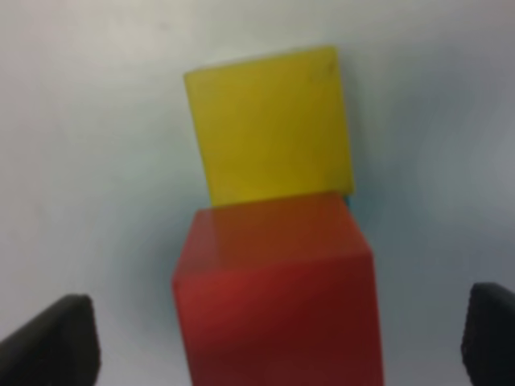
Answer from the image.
You point straight at the yellow block at [269, 125] after moving 0.1 cm left and 4.1 cm up.
For the arm to point straight at the red block at [278, 289], its up/down shift in the gripper's own frame is 1.8 cm up.
The gripper's remaining advance to be level with the yellow block at [269, 125] is 3.1 cm.
